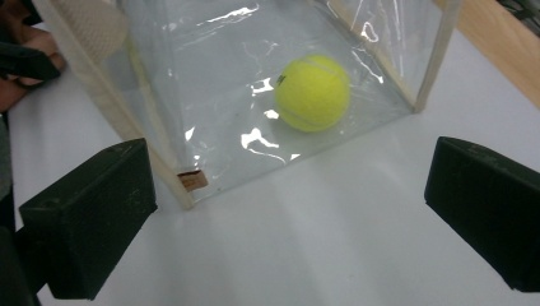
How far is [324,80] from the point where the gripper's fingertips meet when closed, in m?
0.133

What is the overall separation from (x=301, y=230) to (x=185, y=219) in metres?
0.102

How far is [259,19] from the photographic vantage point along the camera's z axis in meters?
0.342

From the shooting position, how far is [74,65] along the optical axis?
0.113 meters

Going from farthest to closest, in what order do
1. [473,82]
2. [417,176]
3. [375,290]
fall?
1. [473,82]
2. [417,176]
3. [375,290]

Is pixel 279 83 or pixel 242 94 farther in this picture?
pixel 242 94

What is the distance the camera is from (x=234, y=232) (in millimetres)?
238

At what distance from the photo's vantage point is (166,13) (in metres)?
0.342

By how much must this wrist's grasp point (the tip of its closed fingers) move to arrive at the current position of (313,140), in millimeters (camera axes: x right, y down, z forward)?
(35, -18, 159)

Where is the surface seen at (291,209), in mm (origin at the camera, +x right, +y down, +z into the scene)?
(19, 50, 244)

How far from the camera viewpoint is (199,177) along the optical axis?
211 millimetres

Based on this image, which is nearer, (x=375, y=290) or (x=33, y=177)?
(x=375, y=290)

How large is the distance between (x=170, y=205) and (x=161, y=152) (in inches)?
2.17

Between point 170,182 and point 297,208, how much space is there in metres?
0.110

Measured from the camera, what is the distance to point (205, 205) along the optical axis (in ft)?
0.815

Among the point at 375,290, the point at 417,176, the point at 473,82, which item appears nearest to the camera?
the point at 375,290

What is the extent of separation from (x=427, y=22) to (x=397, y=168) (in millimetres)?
195

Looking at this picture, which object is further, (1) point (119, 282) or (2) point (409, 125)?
(2) point (409, 125)

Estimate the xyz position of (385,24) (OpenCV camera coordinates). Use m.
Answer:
(0.138, -0.152, 0.328)

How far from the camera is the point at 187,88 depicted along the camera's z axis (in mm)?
307

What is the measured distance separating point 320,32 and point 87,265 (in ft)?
1.098

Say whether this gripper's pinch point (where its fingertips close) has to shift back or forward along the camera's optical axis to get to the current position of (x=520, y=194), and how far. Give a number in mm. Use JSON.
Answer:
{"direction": "back", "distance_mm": 51}

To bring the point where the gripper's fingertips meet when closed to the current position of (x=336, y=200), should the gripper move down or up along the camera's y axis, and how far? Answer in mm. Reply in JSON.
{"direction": "down", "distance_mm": 36}

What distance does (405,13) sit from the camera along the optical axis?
0.333 meters

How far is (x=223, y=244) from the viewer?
0.234 m

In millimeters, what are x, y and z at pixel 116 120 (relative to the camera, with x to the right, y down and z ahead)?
(-76, -16, 137)

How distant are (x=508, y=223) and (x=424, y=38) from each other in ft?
1.039
